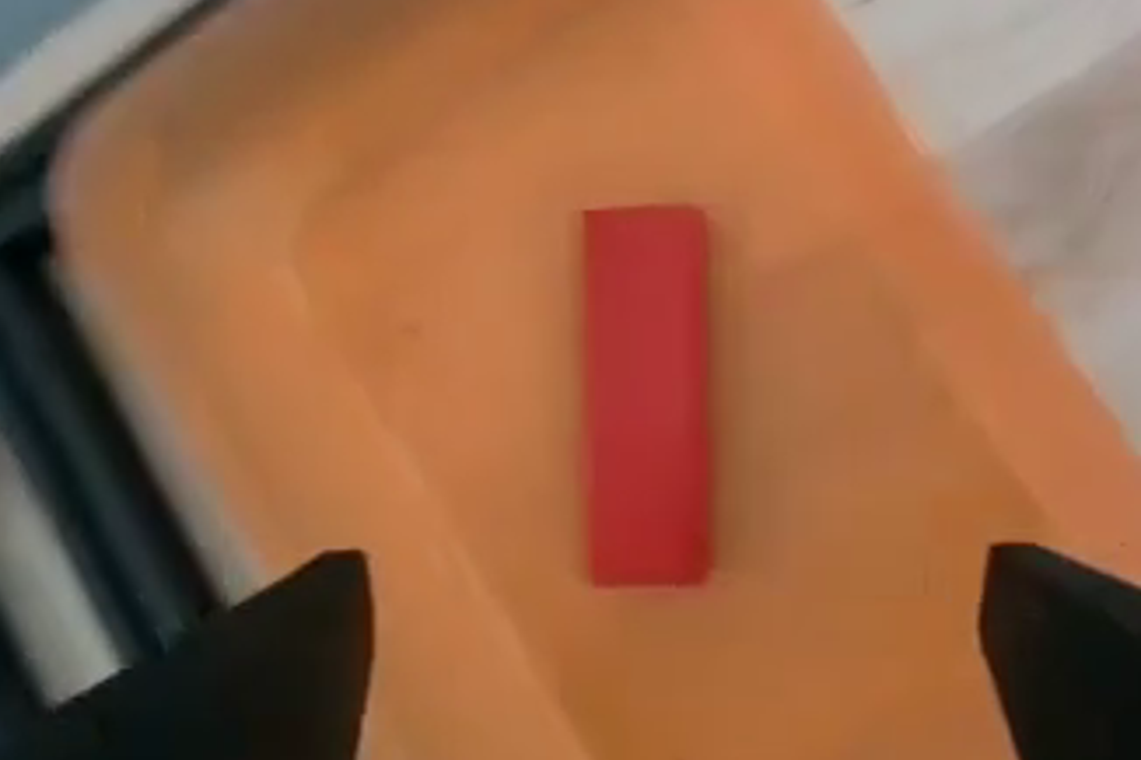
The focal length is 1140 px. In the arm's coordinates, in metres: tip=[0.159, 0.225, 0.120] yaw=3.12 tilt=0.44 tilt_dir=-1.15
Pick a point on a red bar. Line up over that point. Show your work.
Red bar: at (652, 394)
Where the gripper would land: (745, 525)
Error right in the picture ≈ -0.018 m
Error up in the picture ≈ 0.028 m
Picture right, in the arm's axes = (cos(yaw), sin(yaw)) = (cos(3.12), sin(3.12)) = (-1.000, 0.022)
Picture up, in the arm's axes = (-sin(yaw), cos(yaw)) = (-0.022, -1.000)
Move = error right × picture right + error up × picture up = -0.018 × (-1.000, 0.022) + 0.028 × (-0.022, -1.000) = (0.017, -0.028) m
Goal = tip + move = (0.159, 0.225) + (0.017, -0.028) = (0.176, 0.197) m
Distance to move = √(0.017² + (-0.028)²) = 0.033 m
Already lined up (within 0.02 m)? 0.033 ≥ 0.02, so no
